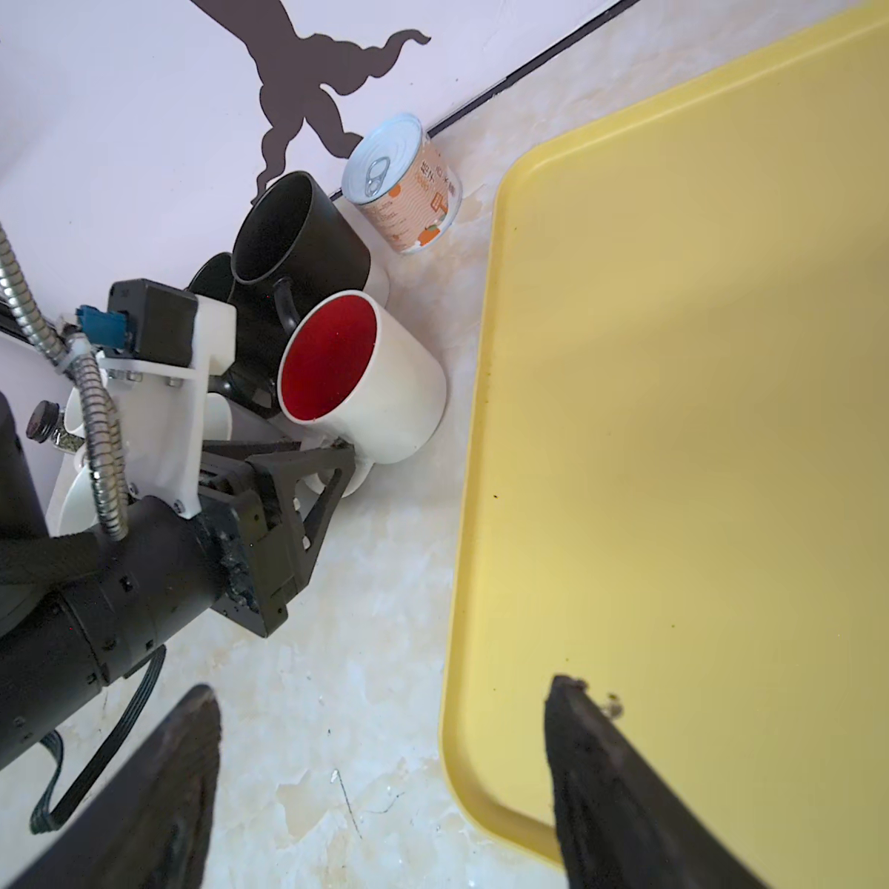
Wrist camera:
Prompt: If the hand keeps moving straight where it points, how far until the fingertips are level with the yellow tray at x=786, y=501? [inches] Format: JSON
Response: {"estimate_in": 4.2}

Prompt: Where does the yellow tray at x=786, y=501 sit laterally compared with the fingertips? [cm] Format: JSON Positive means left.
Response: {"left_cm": -17.1}

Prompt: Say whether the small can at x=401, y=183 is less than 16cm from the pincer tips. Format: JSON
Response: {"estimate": false}

